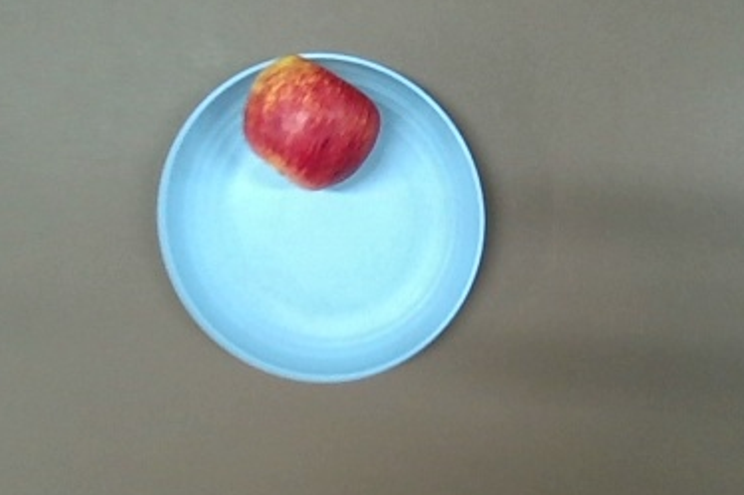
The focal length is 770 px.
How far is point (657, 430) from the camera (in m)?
0.513
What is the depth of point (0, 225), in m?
0.494
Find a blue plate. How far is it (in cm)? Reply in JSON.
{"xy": [331, 285], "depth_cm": 49.1}
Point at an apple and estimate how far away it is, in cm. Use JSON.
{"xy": [313, 126], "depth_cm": 41.0}
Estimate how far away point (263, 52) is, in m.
0.467
